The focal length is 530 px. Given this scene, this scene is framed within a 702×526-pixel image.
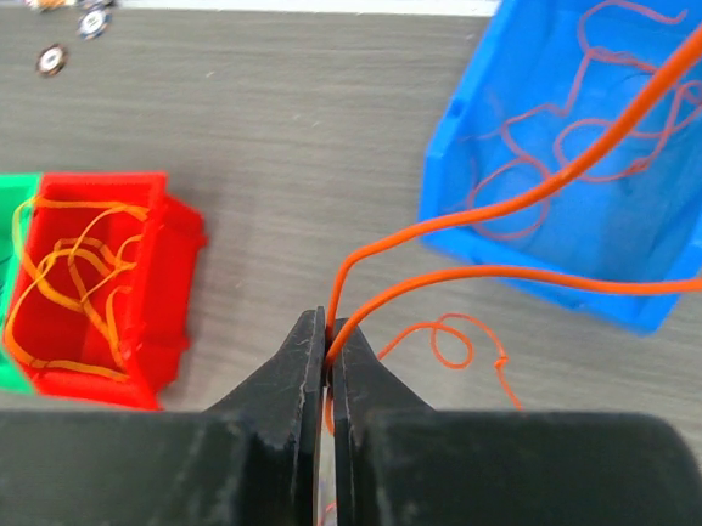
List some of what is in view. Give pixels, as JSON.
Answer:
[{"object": "thin red-orange strand", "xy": [551, 186]}]

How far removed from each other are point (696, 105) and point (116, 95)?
511 millimetres

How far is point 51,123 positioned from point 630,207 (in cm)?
55.4

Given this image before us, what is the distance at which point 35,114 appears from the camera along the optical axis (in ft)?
1.833

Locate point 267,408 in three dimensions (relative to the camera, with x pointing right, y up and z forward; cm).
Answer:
(-1.3, -2.2, 8.0)

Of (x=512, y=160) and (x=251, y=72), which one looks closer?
(x=512, y=160)

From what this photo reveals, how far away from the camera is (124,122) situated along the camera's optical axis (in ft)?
1.707

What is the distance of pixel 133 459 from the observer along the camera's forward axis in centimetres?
3.2

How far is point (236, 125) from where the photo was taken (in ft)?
1.578

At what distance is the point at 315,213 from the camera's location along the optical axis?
437mm

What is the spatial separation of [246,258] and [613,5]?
1.112 ft

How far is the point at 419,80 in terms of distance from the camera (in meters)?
0.441

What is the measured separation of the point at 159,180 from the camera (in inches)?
15.42

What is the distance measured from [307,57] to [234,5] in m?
0.110

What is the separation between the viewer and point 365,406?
0.083 meters

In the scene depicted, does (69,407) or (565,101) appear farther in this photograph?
(69,407)

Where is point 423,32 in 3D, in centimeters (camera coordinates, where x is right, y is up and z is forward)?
(6.2, 19.8, 45.2)

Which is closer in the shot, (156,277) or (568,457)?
(568,457)
